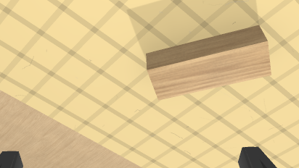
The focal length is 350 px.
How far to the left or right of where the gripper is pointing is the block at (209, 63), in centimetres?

3.3 cm right, approximately.

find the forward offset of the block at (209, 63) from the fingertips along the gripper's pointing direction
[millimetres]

Close to 44 mm.

